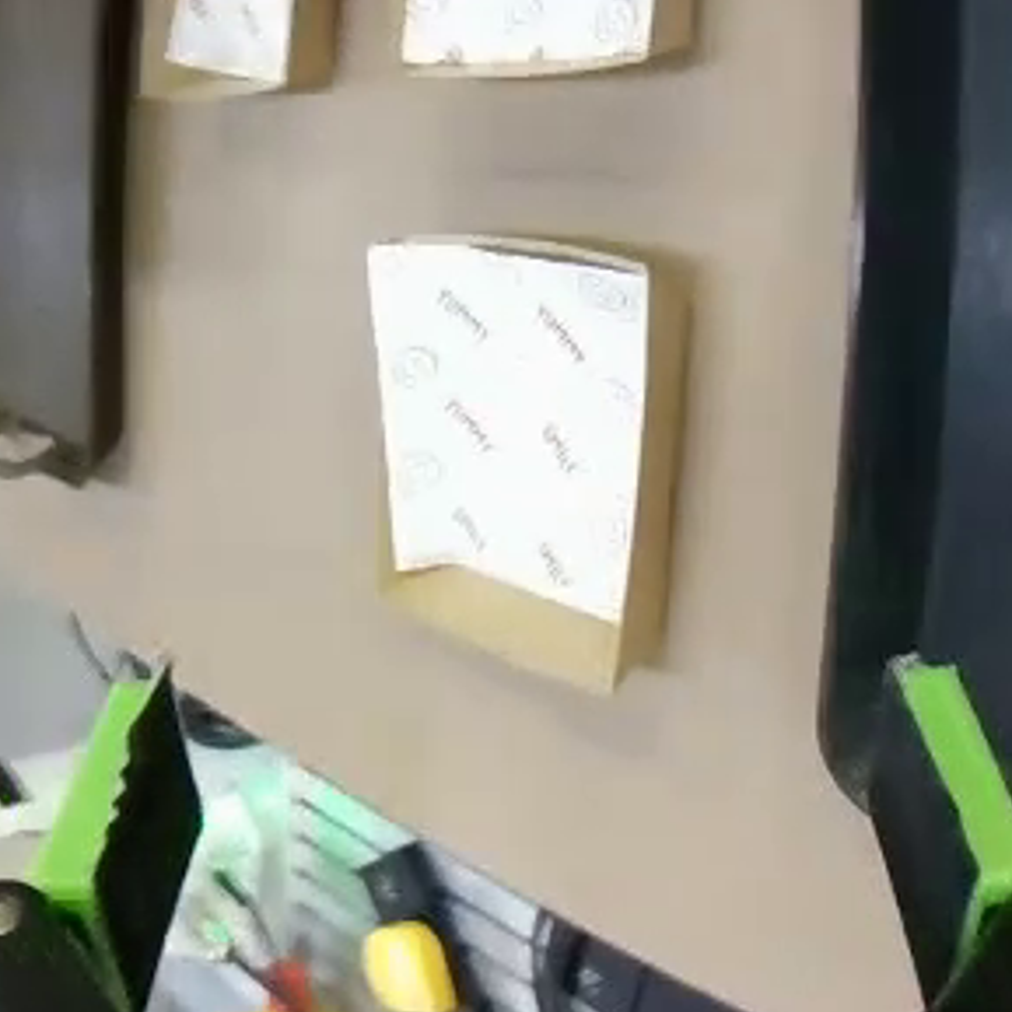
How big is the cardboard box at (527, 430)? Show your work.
Real size ≈ 14.9 cm
Endpoints: (527, 243), (527, 667)
Apparent size = 667 - 243 = 424 px
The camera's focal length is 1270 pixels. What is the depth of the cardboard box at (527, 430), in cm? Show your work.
Depth = focal length * real size / apparent size = 1270 * 14.9 / 424 = 44.6 cm
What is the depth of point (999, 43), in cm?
32.1
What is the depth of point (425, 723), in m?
0.519
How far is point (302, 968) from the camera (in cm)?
84.3
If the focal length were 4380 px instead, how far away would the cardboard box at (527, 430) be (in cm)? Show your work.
Depth = focal length * real size / apparent size = 4380 * 14.9 / 424 = 153.9 cm
